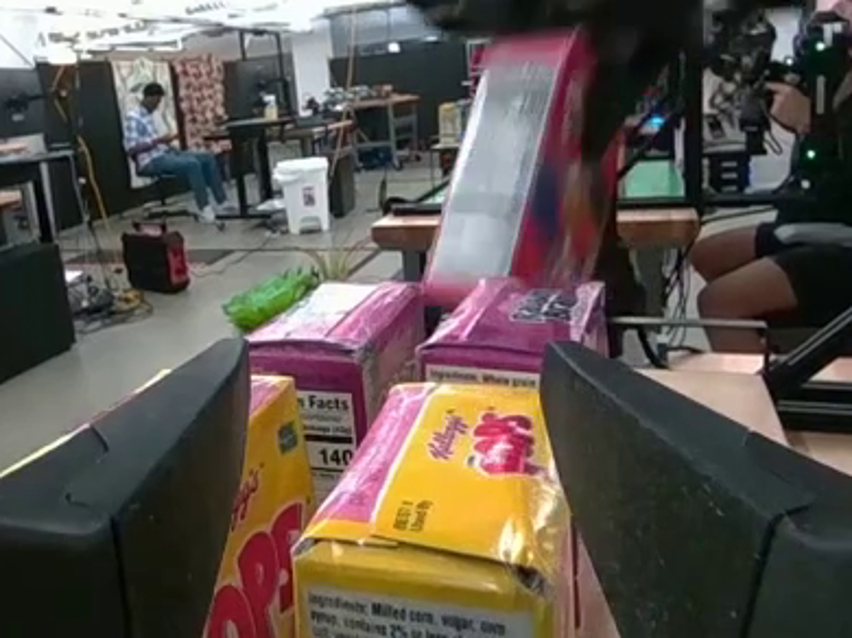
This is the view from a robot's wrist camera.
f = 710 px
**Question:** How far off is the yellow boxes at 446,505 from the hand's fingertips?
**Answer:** roughly 2.9 cm

